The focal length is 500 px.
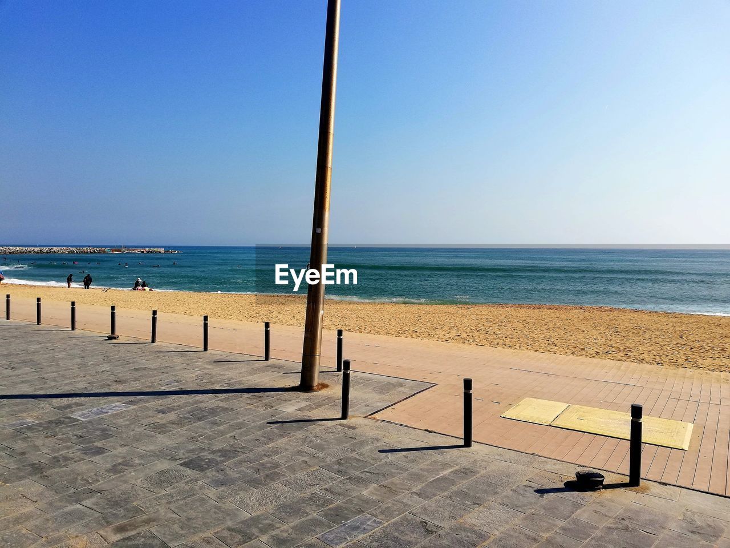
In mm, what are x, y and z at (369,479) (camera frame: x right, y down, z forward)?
(48, 2286, 5570)

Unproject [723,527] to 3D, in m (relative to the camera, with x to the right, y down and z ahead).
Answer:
(3.31, 2.34, 4.61)

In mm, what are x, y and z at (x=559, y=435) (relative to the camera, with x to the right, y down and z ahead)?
(2801, 2325, 7184)

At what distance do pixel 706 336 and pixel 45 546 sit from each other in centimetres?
2255

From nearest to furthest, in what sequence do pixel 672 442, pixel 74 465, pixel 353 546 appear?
pixel 353 546
pixel 74 465
pixel 672 442

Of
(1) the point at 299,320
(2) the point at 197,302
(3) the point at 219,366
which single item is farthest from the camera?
(2) the point at 197,302

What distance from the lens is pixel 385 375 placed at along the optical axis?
10750mm

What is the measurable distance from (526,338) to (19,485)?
1579 centimetres

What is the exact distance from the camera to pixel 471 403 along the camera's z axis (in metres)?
6.71

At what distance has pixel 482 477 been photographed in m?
5.68

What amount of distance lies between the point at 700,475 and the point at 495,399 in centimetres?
360

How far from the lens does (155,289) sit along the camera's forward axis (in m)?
48.2

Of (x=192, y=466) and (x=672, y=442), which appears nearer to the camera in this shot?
(x=192, y=466)

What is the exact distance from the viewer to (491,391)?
31.7 feet

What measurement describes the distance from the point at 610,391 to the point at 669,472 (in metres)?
4.04

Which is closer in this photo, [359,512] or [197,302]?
[359,512]

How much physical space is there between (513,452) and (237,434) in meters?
3.72

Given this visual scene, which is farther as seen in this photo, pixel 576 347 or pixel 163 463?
pixel 576 347

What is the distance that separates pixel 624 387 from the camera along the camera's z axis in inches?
398

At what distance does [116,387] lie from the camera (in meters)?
9.13

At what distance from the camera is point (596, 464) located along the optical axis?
620 centimetres

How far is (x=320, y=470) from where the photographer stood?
5766mm

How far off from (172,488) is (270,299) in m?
32.4
